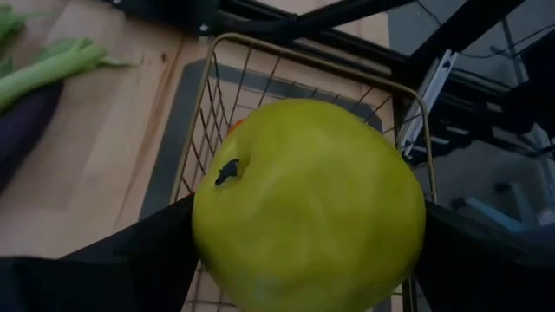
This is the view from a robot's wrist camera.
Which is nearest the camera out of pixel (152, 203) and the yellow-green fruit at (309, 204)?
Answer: Pretty sure it's the yellow-green fruit at (309, 204).
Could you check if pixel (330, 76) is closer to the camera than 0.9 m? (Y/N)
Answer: Y.
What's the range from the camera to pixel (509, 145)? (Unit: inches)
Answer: 72.8 in from the camera.
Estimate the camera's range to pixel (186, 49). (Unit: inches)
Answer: Its depth is about 14.7 in.
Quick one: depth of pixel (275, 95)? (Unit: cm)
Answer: 39.1 cm.
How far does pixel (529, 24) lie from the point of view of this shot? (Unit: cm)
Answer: 251.0 cm from the camera.
